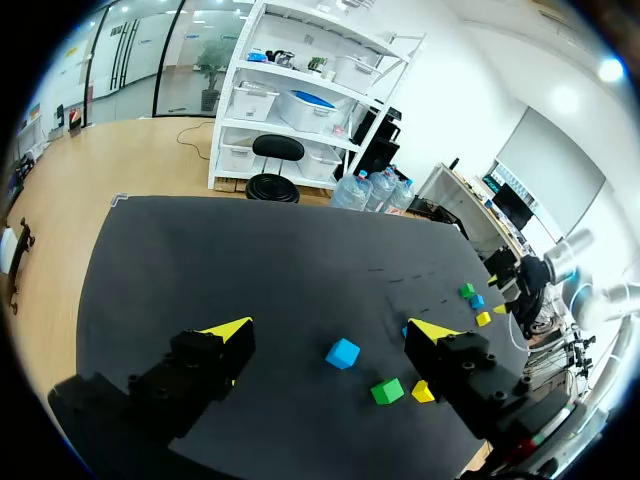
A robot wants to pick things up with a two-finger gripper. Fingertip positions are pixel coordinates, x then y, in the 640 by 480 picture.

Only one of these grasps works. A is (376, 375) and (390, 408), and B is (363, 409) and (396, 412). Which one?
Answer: A

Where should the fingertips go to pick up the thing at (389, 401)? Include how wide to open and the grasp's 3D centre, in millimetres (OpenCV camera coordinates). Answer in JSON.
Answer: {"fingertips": [[373, 370], [392, 413]], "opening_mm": 79, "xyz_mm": [79, 216, 245]}

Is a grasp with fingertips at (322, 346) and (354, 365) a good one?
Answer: Yes

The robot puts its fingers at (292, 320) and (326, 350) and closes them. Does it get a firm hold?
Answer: No

